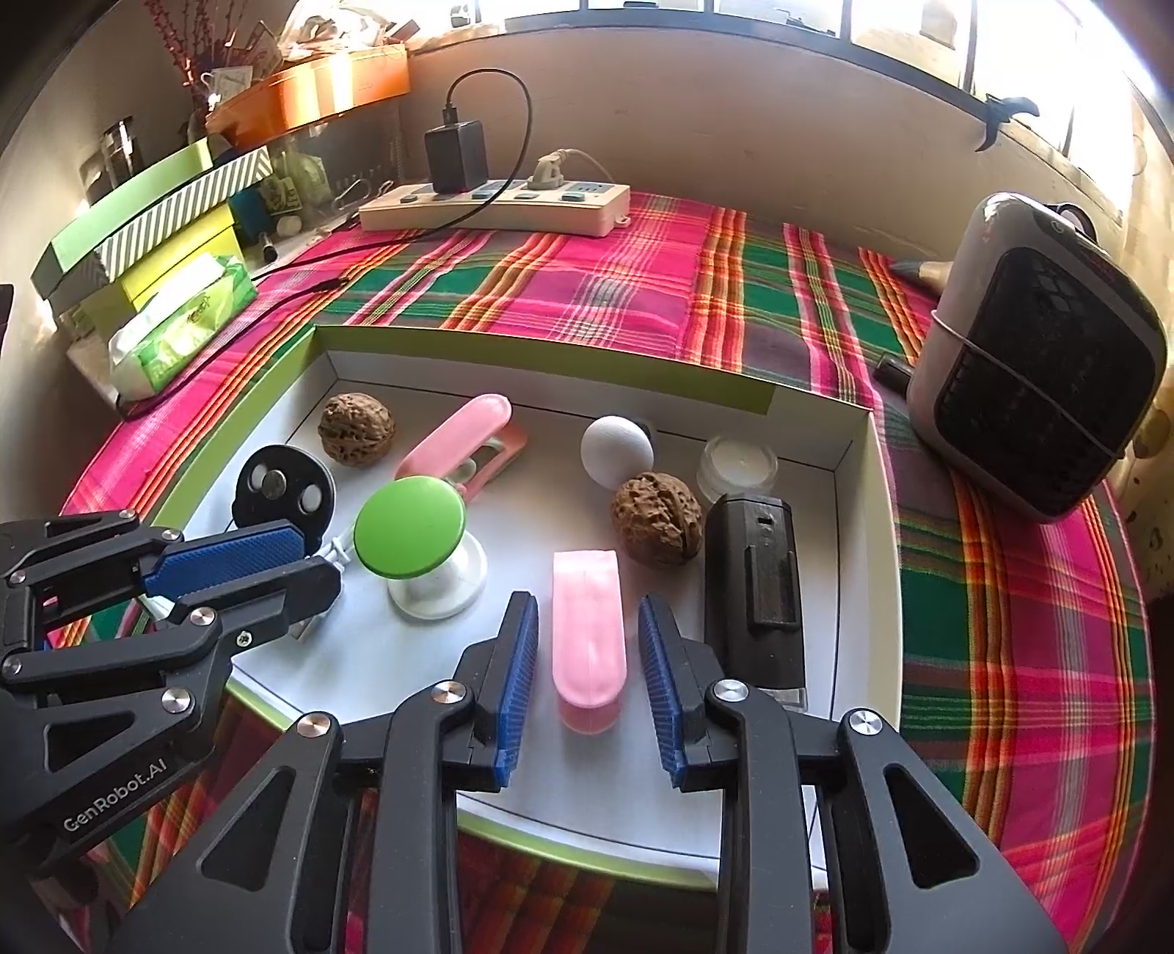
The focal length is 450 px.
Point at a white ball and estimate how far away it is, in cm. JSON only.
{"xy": [617, 452], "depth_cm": 14.5}
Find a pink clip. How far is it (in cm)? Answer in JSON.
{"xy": [588, 650], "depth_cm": 10.2}
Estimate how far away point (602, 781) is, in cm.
10.3
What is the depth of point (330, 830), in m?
0.047
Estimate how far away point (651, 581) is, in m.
0.139
